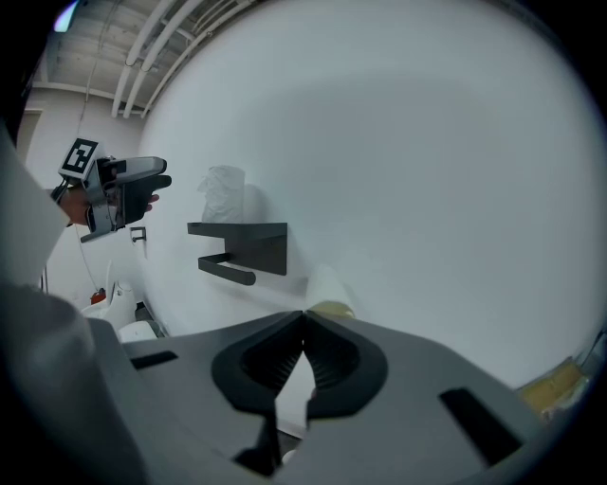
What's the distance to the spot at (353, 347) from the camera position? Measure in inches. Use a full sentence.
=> The distance between the lens and the spot at (353, 347) is 2.2 in.
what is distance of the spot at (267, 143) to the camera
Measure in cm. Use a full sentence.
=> Measured from the camera, the spot at (267, 143) is 23.5 cm away.
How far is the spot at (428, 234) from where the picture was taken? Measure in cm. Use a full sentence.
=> Looking through the camera, the spot at (428, 234) is about 16.0 cm away.
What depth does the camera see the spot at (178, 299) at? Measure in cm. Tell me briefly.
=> The spot at (178, 299) sits 48.1 cm from the camera.
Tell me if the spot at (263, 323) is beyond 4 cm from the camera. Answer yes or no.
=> yes
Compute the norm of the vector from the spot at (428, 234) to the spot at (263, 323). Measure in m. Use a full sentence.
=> The segment joining the spot at (428, 234) and the spot at (263, 323) has a length of 0.219 m.
